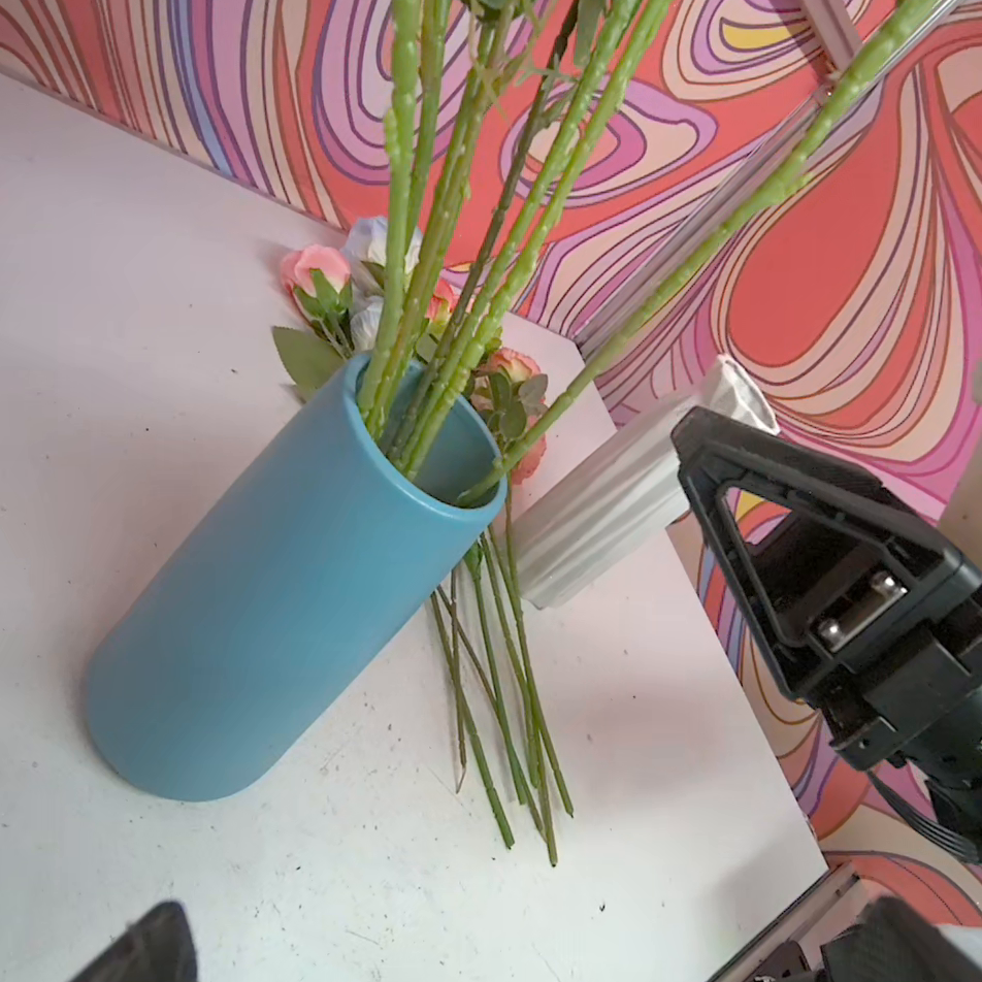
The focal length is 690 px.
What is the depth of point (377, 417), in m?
0.23
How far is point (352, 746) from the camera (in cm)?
40.8
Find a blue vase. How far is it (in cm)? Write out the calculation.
Pixel: (324, 549)
Edges: (206, 513), (372, 657)
Size in pixels = √((372 - 206)² + (657 - 513)²) = 220 px
Physical size ≈ 7.9 cm
Depth = focal length × physical size / size in pixels = 690 × 7.9 / 220 = 24.8 cm
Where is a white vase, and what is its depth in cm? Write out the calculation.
Pixel: (613, 501)
Edges: (604, 444), (667, 523)
Size in pixels = √((667 - 604)² + (523 - 444)²) = 101 px
Physical size ≈ 7.5 cm
Depth = focal length × physical size / size in pixels = 690 × 7.5 / 101 = 51.2 cm
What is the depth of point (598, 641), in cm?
64.2
